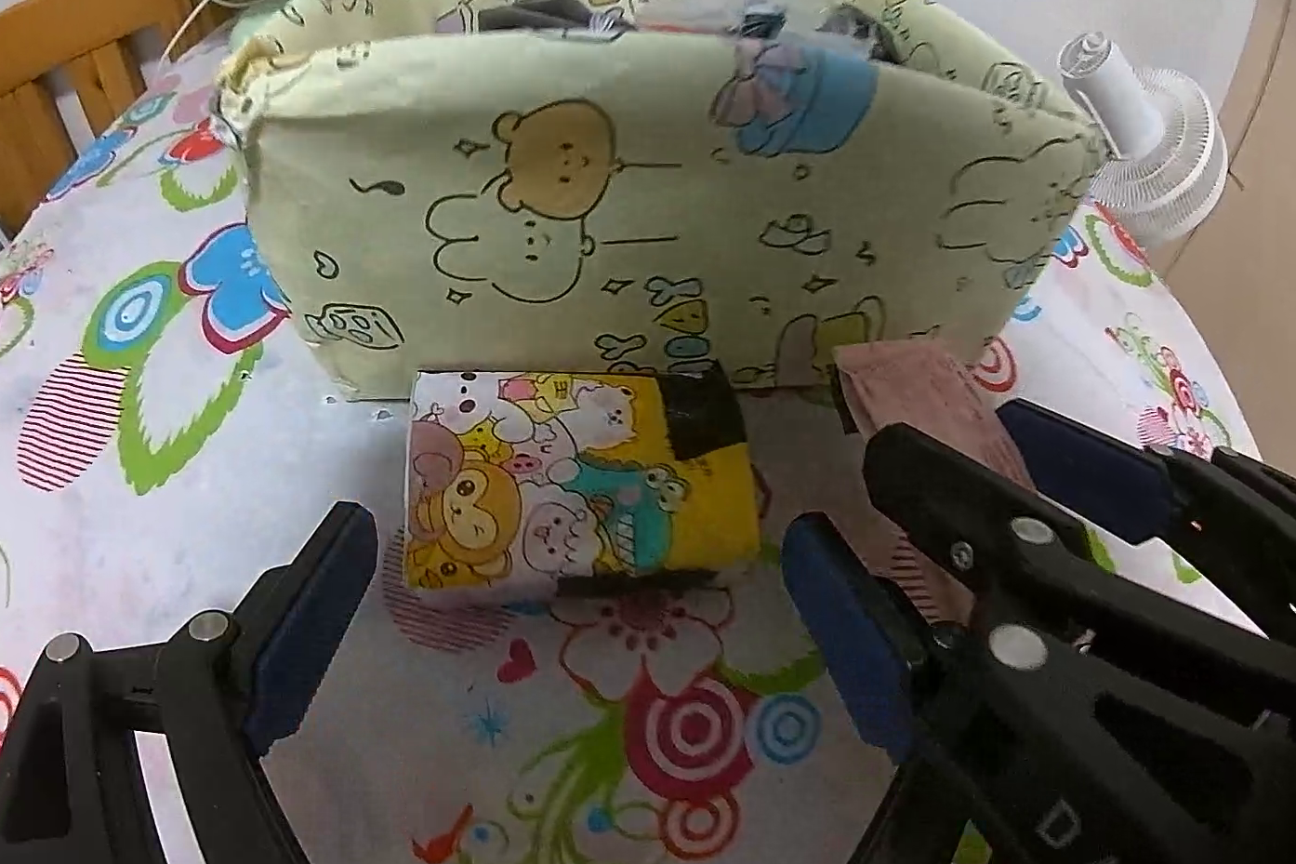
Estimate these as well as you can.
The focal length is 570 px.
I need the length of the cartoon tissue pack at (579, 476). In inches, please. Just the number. 2.8
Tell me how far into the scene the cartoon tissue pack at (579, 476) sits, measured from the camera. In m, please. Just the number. 0.112
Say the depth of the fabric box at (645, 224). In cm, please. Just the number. 10.2
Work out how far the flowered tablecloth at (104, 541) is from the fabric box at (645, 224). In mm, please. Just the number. 169
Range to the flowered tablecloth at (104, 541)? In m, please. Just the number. 0.117
